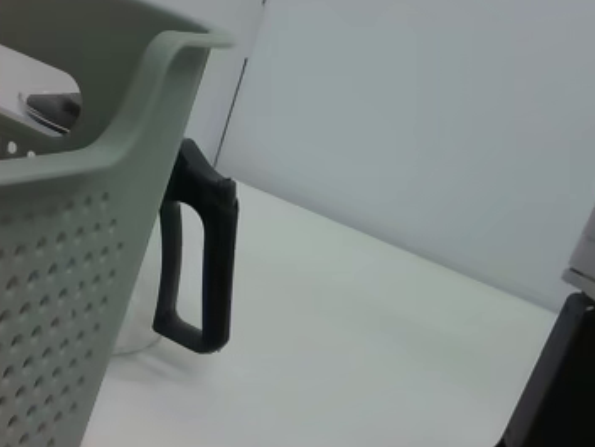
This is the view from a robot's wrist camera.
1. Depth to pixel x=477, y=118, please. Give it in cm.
92.7 centimetres
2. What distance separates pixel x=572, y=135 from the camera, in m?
0.899 metres
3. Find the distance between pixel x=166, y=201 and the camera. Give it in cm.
52.1 centimetres
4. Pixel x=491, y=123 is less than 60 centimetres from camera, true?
no
